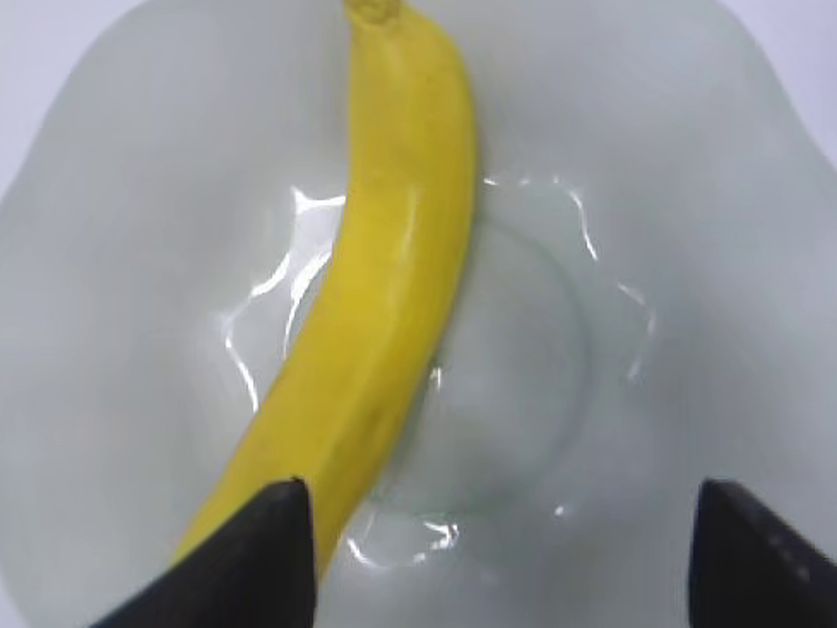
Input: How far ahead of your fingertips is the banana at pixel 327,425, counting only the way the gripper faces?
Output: 7.8 centimeters
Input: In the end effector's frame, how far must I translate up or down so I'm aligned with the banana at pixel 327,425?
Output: down: 2.1 centimeters
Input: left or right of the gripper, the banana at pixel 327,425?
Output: left
